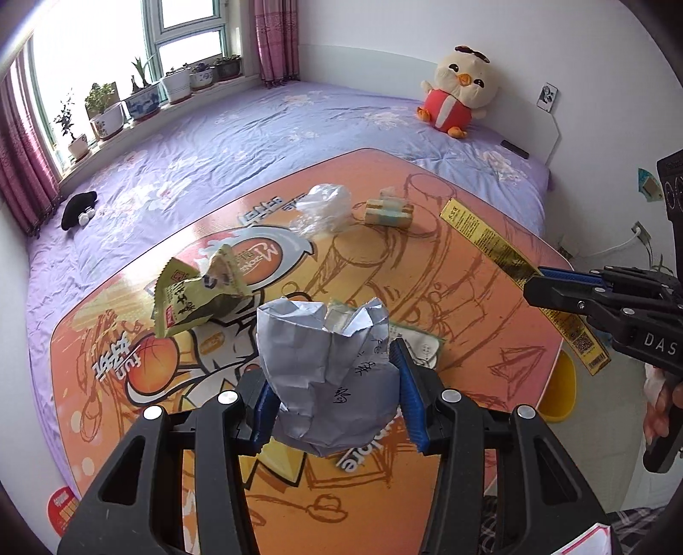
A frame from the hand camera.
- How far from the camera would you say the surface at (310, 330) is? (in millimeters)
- 76 millimeters
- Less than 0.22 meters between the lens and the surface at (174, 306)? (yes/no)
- yes
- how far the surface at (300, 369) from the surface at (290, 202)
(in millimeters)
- 258 millimeters
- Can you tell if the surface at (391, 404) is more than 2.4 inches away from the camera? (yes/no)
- yes
